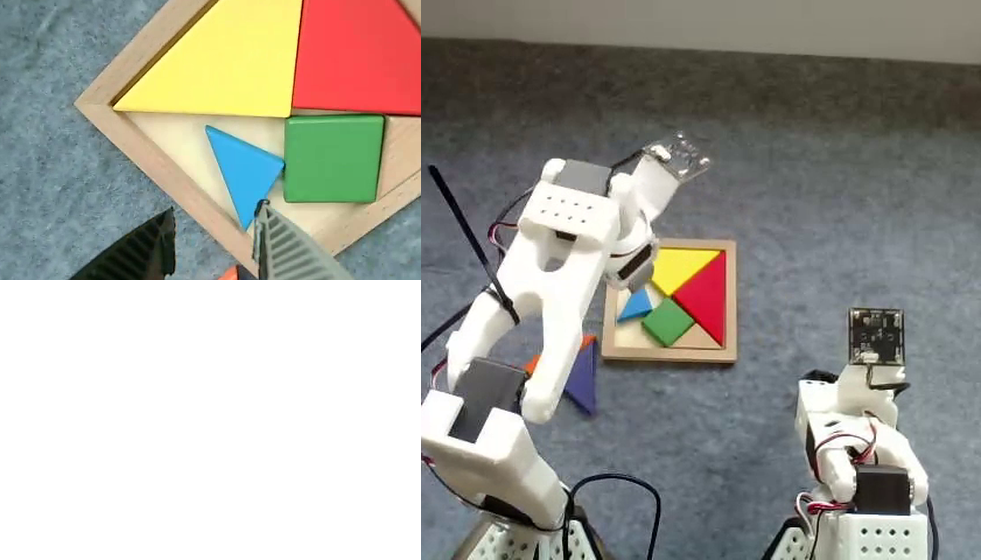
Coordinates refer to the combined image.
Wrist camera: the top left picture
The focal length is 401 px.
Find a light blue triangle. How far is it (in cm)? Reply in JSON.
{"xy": [243, 167], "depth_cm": 16.1}
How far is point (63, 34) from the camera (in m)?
0.158
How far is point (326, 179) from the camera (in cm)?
15.8
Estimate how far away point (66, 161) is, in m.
0.175
